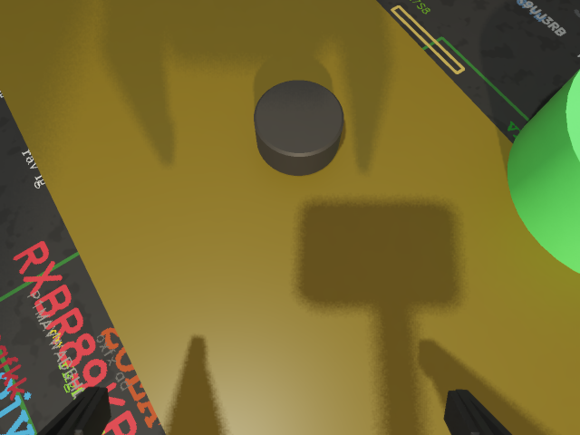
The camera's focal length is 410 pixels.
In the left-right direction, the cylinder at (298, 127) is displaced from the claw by 0.3 in to the right.
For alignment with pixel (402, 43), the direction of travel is right.
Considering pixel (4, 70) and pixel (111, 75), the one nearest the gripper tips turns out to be pixel (111, 75).
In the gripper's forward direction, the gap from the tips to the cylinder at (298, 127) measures 4.3 in.
